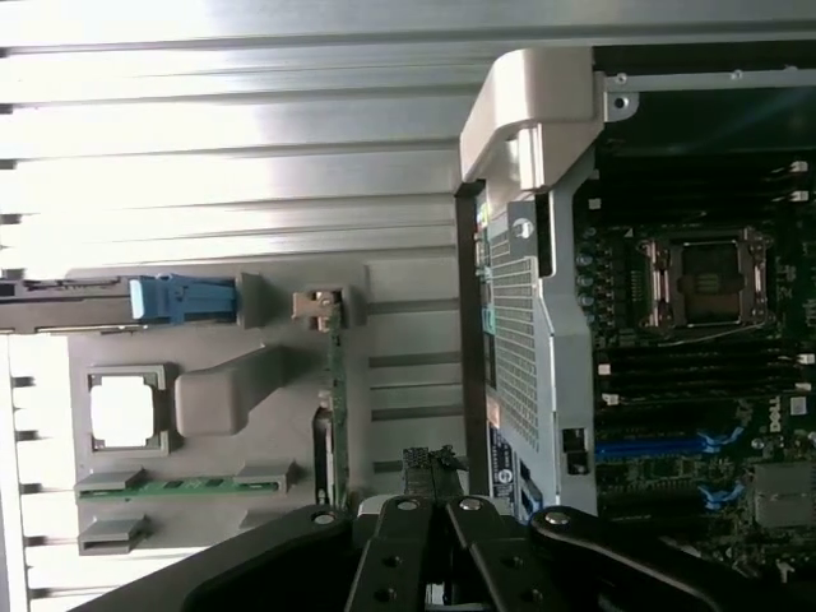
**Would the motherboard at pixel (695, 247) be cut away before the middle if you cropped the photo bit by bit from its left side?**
no

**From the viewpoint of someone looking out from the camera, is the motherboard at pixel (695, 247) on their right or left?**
right

